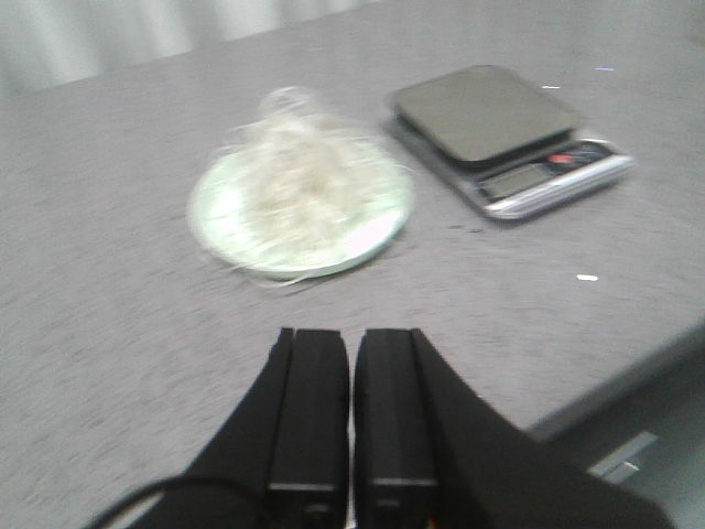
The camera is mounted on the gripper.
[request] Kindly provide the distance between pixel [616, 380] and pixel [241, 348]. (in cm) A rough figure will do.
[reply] 24 centimeters
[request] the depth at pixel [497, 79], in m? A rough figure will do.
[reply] 0.55 meters
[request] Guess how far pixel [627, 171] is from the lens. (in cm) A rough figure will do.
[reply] 49 centimeters
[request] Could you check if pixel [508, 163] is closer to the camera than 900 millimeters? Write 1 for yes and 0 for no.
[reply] 1
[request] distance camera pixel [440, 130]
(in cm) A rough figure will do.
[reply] 49 centimeters
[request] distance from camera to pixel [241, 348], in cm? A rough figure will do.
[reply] 37 centimeters
